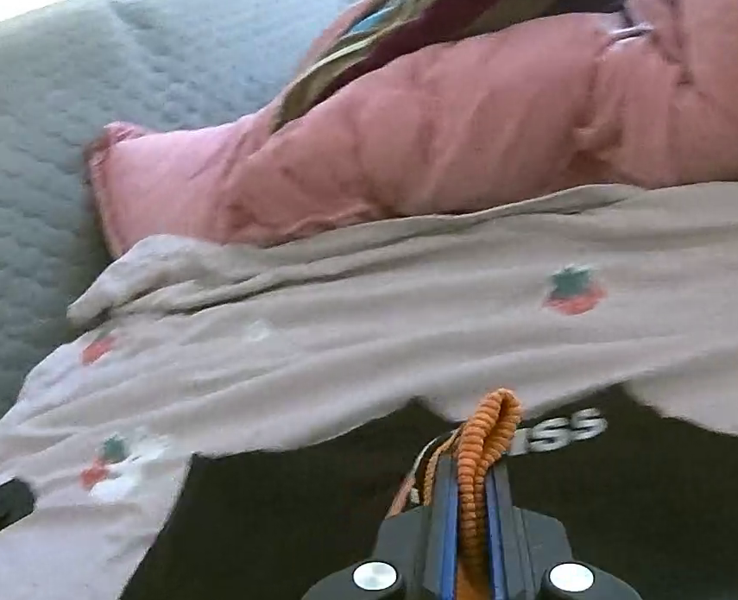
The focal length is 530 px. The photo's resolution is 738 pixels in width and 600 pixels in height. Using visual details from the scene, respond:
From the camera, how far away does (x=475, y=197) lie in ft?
1.70

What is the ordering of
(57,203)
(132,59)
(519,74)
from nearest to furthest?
(519,74), (57,203), (132,59)

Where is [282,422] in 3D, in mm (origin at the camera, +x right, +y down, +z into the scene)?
(-67, 91, 392)

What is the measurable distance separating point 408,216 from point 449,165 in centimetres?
7.4

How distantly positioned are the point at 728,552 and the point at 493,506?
177 mm

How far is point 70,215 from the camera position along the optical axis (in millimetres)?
786

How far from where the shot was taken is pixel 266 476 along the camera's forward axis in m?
0.34

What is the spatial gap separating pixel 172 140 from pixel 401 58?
477 millimetres

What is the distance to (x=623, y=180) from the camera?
0.45 m

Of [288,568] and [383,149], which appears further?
[383,149]

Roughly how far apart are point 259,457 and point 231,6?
118.6 centimetres

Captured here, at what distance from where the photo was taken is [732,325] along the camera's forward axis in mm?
295

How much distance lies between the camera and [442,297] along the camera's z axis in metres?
0.46

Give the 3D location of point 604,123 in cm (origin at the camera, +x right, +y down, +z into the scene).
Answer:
(21.1, -16.8, 43.7)

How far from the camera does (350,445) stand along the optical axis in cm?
33.9

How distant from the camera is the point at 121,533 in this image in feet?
1.13

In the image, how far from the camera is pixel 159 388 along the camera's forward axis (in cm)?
49.6

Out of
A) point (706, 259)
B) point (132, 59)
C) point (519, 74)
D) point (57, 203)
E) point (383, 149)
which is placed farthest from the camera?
point (132, 59)

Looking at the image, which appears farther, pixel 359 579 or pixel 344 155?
pixel 344 155

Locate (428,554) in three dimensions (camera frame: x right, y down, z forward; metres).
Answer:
(0.008, 0.041, 0.077)

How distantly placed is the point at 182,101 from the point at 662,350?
1016mm

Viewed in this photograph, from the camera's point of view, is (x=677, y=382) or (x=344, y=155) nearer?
(x=677, y=382)

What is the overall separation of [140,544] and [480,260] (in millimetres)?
377
